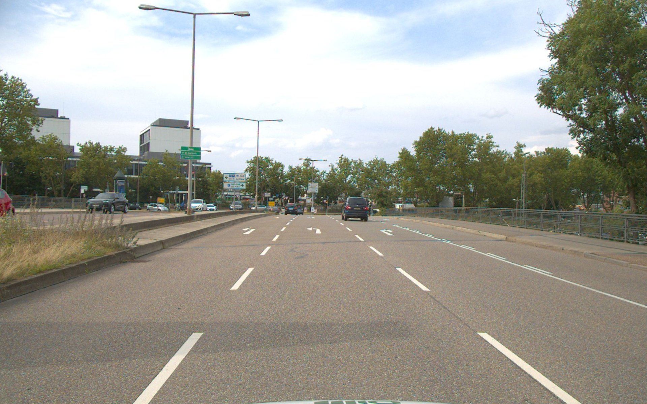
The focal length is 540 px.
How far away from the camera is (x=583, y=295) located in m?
9.46

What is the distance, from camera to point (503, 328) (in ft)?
21.9

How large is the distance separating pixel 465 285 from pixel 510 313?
2597 millimetres

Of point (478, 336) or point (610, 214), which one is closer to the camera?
point (478, 336)

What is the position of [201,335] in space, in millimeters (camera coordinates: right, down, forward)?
(-1473, 1508, 6305)

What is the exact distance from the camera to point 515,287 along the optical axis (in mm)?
10088

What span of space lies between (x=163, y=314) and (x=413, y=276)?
5.38 meters

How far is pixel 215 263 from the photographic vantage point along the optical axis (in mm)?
13017

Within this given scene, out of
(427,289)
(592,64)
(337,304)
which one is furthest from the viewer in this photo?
(592,64)

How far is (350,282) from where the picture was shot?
33.3 ft

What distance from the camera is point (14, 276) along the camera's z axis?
28.0ft

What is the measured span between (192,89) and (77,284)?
64.5 ft

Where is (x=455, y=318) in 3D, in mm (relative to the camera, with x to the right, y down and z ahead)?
(1661, 1504, 7134)

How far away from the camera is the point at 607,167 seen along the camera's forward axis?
21617 mm

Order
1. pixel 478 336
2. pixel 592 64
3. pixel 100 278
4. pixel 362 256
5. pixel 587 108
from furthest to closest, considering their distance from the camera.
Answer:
pixel 587 108 → pixel 592 64 → pixel 362 256 → pixel 100 278 → pixel 478 336

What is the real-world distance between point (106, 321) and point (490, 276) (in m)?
7.67

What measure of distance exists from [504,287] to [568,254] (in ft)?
28.2

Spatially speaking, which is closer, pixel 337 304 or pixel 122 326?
pixel 122 326

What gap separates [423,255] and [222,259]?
18.3 ft

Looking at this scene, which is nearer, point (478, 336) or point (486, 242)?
point (478, 336)

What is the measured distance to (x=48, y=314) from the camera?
7.41 m

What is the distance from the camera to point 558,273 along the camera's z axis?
12528mm

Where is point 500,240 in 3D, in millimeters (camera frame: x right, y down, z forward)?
(7170, 1665, 22715)
